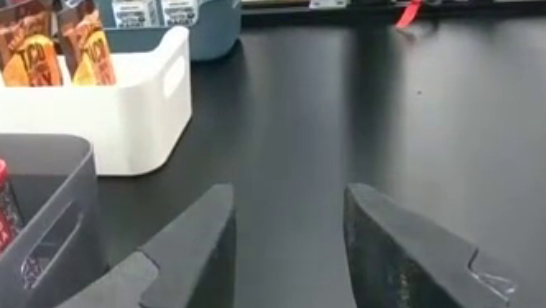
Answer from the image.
Compute the depth of pixel x=492, y=28 in camera coordinates. [meters] Roughly is fine. Digits only. 0.65
I need the actual distance from pixel x=68, y=102 to pixel x=347, y=65, not the on-screen one. [meters] Roughly is fine. Digits only. 0.32
Estimate the camera's range to pixel x=68, y=102. [meters] Roughly is fine. Digits only. 0.39
What's the camera depth reading for pixel x=150, y=167? [meters] Roughly is fine. Digits only. 0.42
How far does the camera sit from pixel x=500, y=200? [meters] Roughly is fine. Digits only. 0.37
Judging from the image, how far is pixel x=240, y=182 from pixel x=500, y=200? [meters] Roughly is fine. Digits only. 0.18
how far away is pixel x=240, y=182 from the camera in this shot
[meters] Roughly is fine. Digits only. 0.41
